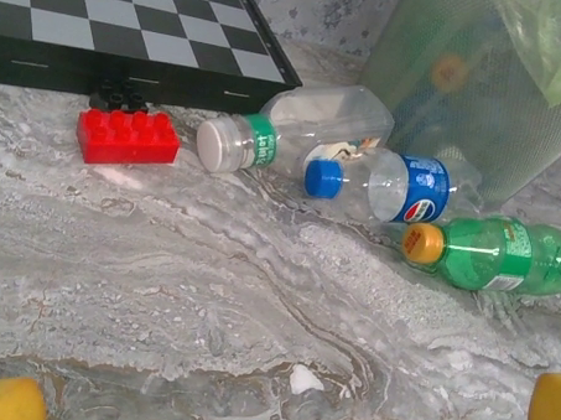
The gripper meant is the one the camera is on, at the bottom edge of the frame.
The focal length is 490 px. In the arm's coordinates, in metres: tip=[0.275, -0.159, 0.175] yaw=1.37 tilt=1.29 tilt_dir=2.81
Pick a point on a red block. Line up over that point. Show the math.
Red block: at (129, 138)
Going straight down, the gripper lands: below the image
Error right in the image ≈ -0.056 m
Error up in the image ≈ 0.237 m
Image right, in the arm's axes = (cos(yaw), sin(yaw)) = (cos(1.37), sin(1.37)) = (0.199, 0.980)
Image up, in the arm's axes = (-sin(yaw), cos(yaw)) = (-0.980, 0.199)
Move = error right × image right + error up × image up = -0.056 × (0.199, 0.980) + 0.237 × (-0.980, 0.199) = (-0.243, -0.008) m
Target = tip + move = (0.275, -0.159) + (-0.243, -0.008) = (0.032, -0.167) m
Length of the move = √((-0.243)² + (-0.008)²) = 0.243 m
Lined up before the move (within 0.02 m)? 0.243 ≥ 0.02, so no
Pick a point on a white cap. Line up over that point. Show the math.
White cap: at (214, 146)
Going straight down, the gripper lands: below the image
Error right in the image ≈ 0.001 m
Error up in the image ≈ 0.246 m
Image right, in the arm's axes = (cos(yaw), sin(yaw)) = (cos(1.37), sin(1.37)) = (0.199, 0.980)
Image up, in the arm's axes = (-sin(yaw), cos(yaw)) = (-0.980, 0.199)
Move = error right × image right + error up × image up = 0.001 × (0.199, 0.980) + 0.246 × (-0.980, 0.199) = (-0.241, 0.050) m
Target = tip + move = (0.275, -0.159) + (-0.241, 0.050) = (0.034, -0.109) m
Length of the move = √((-0.241)² + 0.050²) = 0.246 m
Lined up before the move (within 0.02 m)? 0.246 ≥ 0.02, so no
